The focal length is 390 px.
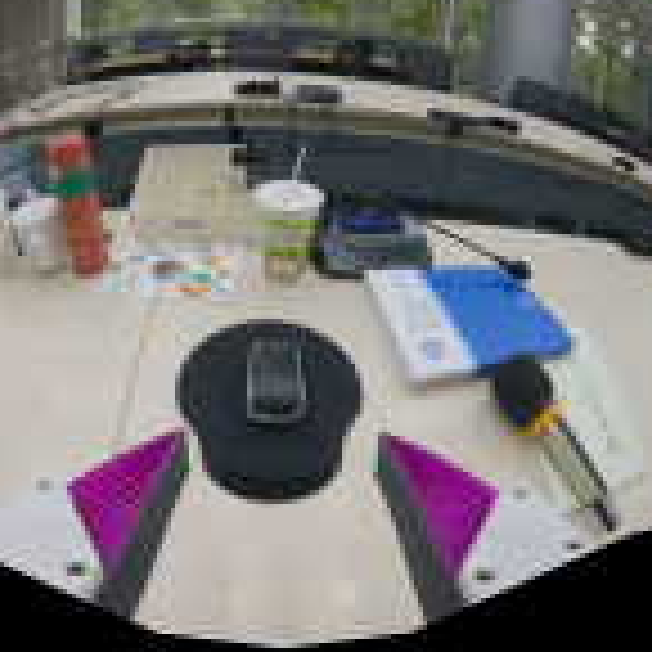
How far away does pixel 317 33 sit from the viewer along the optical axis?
3.462 m

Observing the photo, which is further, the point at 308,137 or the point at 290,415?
the point at 308,137

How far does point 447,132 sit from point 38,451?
1.823m

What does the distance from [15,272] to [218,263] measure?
1.215 ft

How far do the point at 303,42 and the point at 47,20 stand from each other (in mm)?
3337

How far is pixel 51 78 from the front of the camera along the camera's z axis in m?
3.257

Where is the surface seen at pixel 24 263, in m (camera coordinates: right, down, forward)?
(-0.526, -0.100, 0.535)

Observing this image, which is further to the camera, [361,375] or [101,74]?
[101,74]

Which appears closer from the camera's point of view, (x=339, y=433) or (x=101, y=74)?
(x=339, y=433)

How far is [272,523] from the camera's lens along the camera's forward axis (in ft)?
1.092

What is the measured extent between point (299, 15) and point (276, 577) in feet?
17.460

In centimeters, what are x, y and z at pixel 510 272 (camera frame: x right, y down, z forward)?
(30.8, -8.3, 59.8)

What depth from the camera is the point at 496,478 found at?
389mm

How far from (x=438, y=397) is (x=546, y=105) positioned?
137.81 inches

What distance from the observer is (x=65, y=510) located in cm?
8.0

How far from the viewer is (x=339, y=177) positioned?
2064 millimetres

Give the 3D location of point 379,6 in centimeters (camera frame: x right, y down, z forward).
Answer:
(83.4, -402.8, 376.1)

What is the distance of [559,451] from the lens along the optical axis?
37.6cm

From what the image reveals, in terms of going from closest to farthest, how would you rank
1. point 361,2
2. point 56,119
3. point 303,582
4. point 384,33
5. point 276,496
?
1. point 303,582
2. point 276,496
3. point 56,119
4. point 361,2
5. point 384,33

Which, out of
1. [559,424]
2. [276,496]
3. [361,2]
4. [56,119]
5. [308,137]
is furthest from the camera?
[361,2]

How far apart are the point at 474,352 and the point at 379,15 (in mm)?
5242

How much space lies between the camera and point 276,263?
0.544m

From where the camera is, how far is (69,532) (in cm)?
7.2
